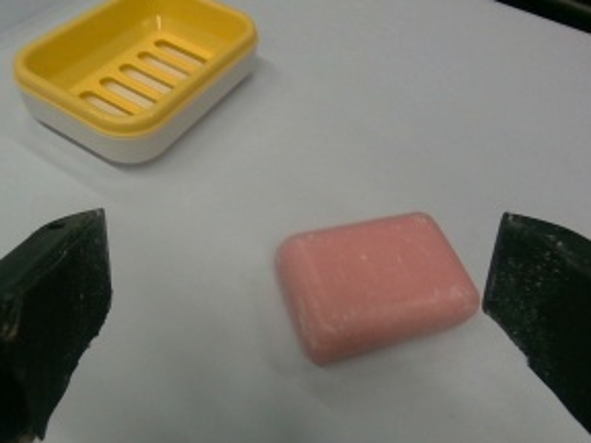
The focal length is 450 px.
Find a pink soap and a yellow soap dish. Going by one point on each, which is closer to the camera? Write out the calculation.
Pink soap: pixel (373, 283), depth ≈ 18.6 cm
Yellow soap dish: pixel (136, 66), depth ≈ 28.1 cm
Depths: 18.6 < 28.1
Closer: pink soap
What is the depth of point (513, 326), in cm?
8.4
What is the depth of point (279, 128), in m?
0.278
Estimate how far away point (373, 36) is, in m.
0.352
